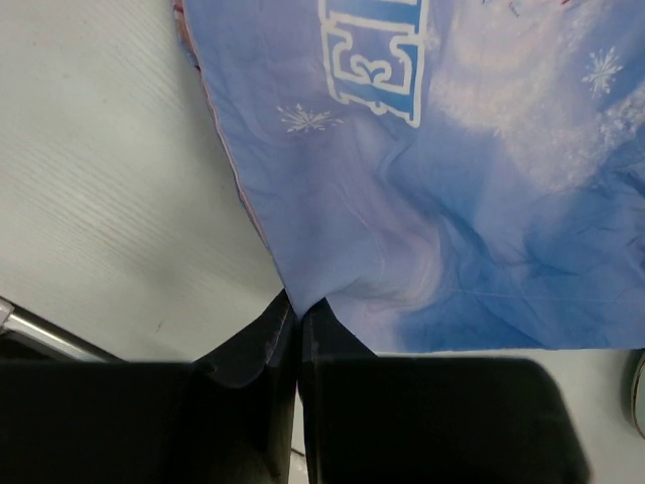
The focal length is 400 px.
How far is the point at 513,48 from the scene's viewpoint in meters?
0.304

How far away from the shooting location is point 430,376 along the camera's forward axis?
0.107 feet

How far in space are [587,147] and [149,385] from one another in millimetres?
410

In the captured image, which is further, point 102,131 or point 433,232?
point 433,232

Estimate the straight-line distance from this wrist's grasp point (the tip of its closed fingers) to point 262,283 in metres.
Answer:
0.147

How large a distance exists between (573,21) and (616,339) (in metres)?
0.256

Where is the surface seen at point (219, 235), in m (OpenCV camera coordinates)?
(-0.069, -0.009, 0.273)

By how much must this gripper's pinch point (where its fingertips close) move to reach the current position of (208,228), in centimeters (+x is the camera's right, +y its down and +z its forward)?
(-7.0, -3.1, 12.0)

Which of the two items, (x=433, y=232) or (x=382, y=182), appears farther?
(x=433, y=232)

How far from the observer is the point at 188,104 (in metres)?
0.247

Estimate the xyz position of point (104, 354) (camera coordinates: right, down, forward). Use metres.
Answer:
(-0.149, 0.074, 0.272)

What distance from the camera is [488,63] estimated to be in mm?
298

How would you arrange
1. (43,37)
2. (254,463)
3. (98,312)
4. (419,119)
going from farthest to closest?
(419,119)
(98,312)
(43,37)
(254,463)

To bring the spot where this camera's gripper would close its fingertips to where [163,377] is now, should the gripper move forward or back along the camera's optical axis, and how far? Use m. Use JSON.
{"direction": "back", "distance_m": 0.117}

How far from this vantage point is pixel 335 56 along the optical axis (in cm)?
25.3

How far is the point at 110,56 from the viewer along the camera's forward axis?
0.231m

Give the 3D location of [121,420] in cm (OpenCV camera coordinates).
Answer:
(-1.5, 1.3, 3.0)

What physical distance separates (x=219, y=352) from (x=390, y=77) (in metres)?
0.239

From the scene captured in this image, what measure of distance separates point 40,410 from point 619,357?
1.851 ft

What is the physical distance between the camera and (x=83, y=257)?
0.252 metres

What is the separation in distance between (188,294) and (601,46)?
38.5cm

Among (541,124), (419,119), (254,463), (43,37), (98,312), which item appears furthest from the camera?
(541,124)

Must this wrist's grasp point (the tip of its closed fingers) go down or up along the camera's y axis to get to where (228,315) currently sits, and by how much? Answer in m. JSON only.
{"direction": "down", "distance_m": 0.032}

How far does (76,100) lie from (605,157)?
415 millimetres

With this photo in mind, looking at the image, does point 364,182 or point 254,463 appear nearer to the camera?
point 254,463

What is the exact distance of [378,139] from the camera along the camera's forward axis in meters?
0.278

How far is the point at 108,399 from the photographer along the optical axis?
0.031 meters
